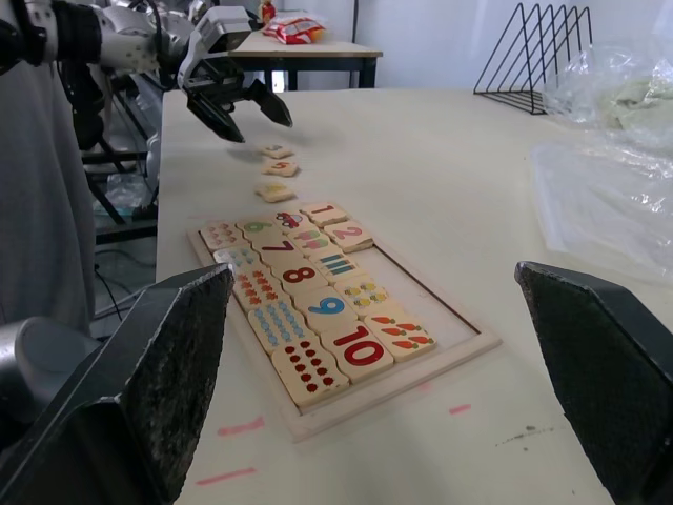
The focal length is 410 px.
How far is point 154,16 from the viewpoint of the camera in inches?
17.24

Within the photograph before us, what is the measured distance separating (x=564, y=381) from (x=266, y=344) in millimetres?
159

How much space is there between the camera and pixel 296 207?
356 millimetres

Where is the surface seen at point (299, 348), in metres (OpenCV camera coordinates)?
(-0.018, 0.052, 0.213)

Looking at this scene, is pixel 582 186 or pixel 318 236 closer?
pixel 318 236

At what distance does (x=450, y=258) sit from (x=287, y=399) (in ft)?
0.551

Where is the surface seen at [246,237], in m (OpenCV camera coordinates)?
(-0.066, -0.009, 0.309)

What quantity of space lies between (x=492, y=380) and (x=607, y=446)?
0.471ft

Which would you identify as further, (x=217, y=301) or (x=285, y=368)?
(x=285, y=368)

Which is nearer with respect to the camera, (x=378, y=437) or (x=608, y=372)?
(x=608, y=372)

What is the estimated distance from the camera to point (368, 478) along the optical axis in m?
0.161

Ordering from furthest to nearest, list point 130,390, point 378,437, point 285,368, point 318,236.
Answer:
point 318,236 > point 285,368 > point 378,437 > point 130,390

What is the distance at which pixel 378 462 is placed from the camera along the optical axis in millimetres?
166

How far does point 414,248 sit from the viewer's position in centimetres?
31.3

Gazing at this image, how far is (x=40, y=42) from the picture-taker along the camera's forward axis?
372 millimetres

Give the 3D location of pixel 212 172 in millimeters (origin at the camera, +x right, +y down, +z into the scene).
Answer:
(-128, -81, 432)

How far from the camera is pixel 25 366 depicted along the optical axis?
34.1 centimetres

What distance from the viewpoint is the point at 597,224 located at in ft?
1.117

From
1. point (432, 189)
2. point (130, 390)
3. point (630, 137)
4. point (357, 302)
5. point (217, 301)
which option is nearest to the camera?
point (130, 390)

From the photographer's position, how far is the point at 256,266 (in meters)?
0.275

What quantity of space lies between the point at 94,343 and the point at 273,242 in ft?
0.844

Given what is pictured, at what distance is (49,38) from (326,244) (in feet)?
1.094

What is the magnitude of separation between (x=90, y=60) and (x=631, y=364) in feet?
1.679
